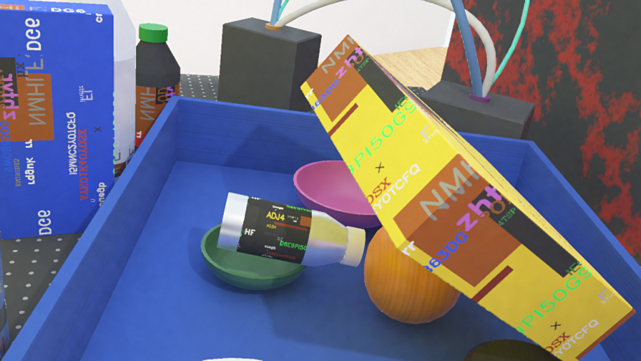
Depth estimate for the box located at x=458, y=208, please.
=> 306 millimetres
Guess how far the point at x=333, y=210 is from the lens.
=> 567 millimetres
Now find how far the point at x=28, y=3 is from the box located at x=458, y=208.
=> 359 millimetres
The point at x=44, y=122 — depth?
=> 485 millimetres
